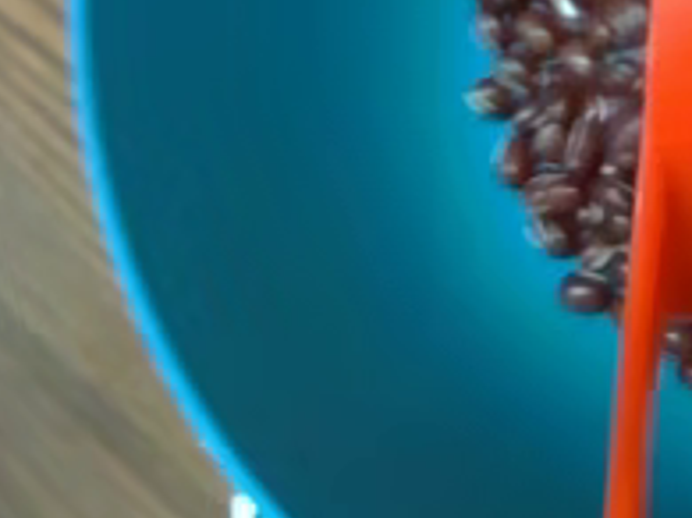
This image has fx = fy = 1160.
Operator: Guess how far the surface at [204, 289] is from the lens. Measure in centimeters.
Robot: 14.4 cm
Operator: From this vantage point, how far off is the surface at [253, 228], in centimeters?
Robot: 15.3 cm
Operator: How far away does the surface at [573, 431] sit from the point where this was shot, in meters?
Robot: 0.155 m
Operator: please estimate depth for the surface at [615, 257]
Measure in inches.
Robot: 6.4 in
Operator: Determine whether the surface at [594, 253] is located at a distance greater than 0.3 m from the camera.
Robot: no
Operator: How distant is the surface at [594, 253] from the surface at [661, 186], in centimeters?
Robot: 7.3 cm
